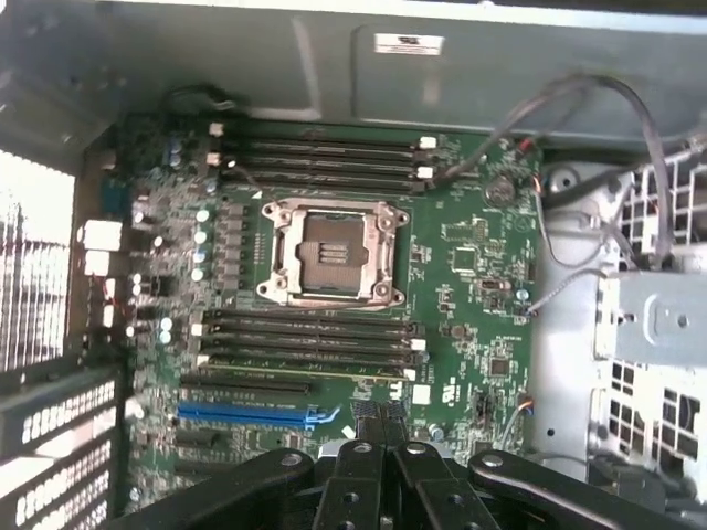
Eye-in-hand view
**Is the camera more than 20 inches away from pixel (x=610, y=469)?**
No.

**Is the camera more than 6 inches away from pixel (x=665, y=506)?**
Yes.

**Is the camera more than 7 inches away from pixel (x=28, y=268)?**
Yes.

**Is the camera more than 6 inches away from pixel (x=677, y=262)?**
Yes.

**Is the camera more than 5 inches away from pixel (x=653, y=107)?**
Yes.

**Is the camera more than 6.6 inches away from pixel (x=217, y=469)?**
Yes.

